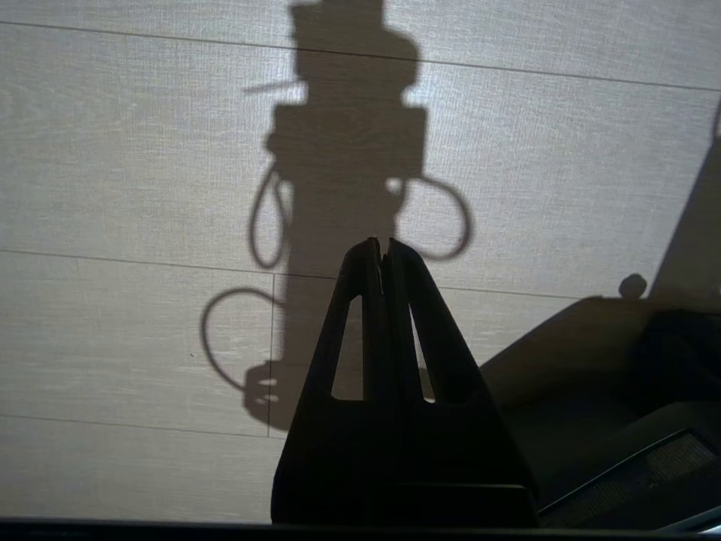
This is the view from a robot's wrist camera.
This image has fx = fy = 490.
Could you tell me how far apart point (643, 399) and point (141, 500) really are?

22.0 in

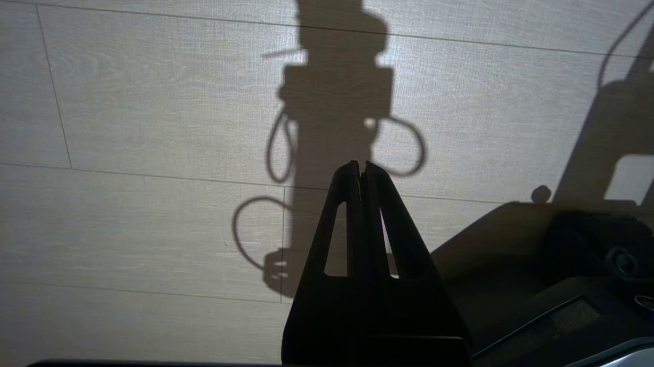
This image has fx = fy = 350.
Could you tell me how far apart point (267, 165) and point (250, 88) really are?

3.9 in

